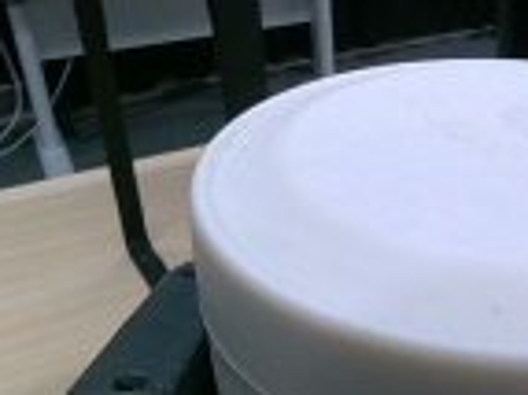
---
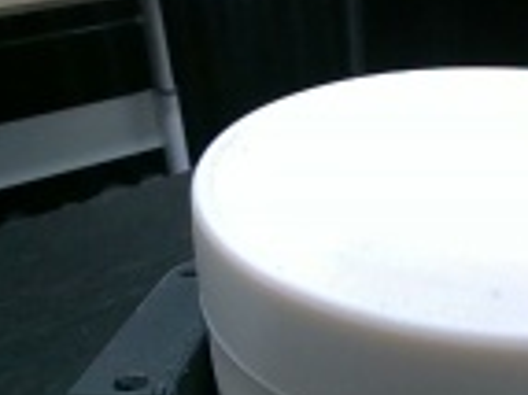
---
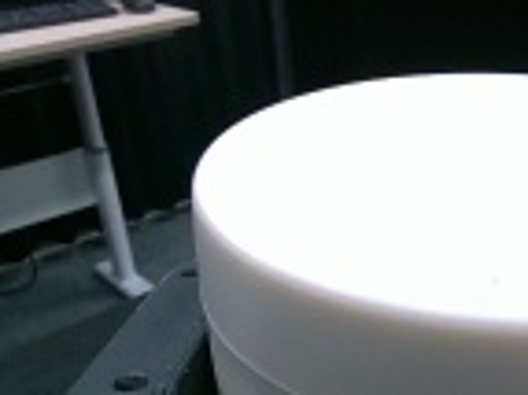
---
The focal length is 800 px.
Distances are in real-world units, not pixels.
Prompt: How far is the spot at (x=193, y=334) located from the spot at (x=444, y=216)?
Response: 3.0 cm

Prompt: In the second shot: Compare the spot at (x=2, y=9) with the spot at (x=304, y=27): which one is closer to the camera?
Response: the spot at (x=2, y=9)

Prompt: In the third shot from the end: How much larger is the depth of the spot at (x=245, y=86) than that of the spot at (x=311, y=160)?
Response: 13.3 cm

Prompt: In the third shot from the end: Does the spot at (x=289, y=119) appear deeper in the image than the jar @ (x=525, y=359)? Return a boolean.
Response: true

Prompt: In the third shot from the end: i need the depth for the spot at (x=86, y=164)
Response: 201.6 cm

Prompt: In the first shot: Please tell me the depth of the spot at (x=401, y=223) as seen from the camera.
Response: 6.7 cm

